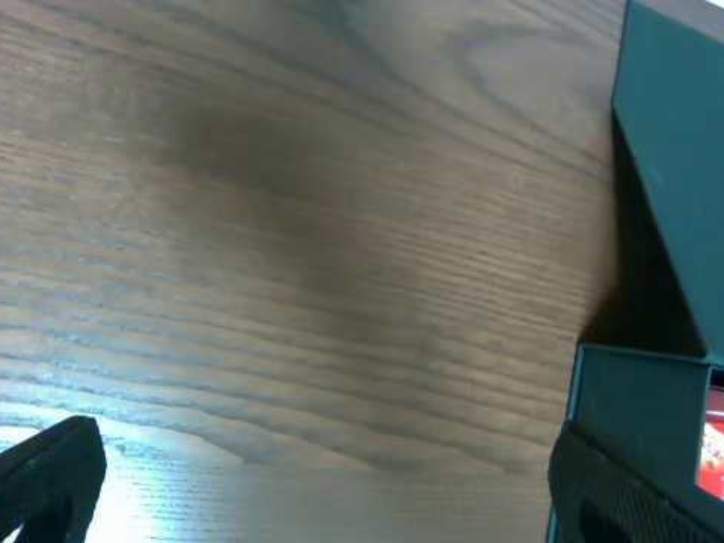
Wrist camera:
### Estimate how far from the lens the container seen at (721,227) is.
32.0 cm

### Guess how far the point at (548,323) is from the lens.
32.1 cm

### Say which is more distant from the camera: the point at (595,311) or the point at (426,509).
The point at (595,311)

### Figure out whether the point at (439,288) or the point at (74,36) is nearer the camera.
The point at (74,36)

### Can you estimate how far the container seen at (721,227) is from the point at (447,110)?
18.7 cm

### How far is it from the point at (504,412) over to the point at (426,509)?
7.5 cm

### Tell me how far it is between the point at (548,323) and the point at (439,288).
8.1 cm

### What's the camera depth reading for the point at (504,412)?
30.8 cm

